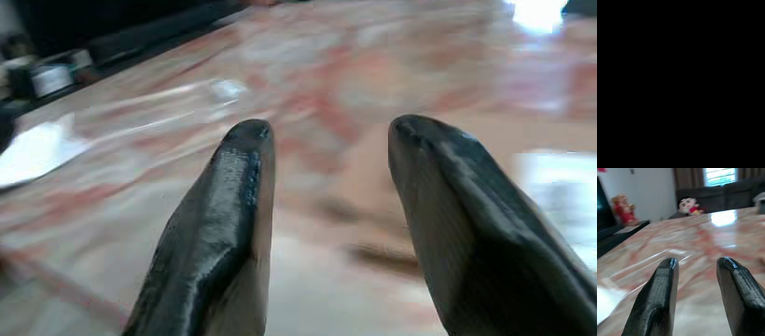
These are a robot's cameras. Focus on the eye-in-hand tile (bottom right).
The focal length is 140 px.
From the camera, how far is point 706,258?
14.10 inches

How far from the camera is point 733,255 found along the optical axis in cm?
34.5

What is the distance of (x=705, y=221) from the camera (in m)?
0.73

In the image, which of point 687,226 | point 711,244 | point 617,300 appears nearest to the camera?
point 617,300

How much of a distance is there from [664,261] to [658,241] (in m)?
0.49

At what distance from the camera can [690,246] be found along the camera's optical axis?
445mm

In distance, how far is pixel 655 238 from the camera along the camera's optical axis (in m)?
0.61

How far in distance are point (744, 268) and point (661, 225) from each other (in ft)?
2.64

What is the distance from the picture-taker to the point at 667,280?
0.07m

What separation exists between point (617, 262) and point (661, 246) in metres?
0.15

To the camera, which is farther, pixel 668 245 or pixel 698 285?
pixel 668 245

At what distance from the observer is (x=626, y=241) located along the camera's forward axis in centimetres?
66.9

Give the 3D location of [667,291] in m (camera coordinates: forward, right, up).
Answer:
(0.061, -0.006, -0.017)

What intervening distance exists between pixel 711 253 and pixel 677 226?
0.42 meters

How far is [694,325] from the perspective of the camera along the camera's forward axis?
19.2cm

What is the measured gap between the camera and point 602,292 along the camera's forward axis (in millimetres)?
278

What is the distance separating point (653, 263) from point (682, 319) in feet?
0.69

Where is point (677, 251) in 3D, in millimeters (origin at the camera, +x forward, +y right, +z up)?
(422, -9, 1)

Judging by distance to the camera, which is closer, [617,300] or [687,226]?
[617,300]

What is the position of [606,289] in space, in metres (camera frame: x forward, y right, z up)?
(0.292, -0.151, -0.076)

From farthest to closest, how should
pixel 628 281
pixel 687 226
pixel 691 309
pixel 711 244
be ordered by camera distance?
pixel 687 226 > pixel 711 244 > pixel 628 281 > pixel 691 309

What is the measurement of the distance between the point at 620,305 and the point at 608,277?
0.14 meters
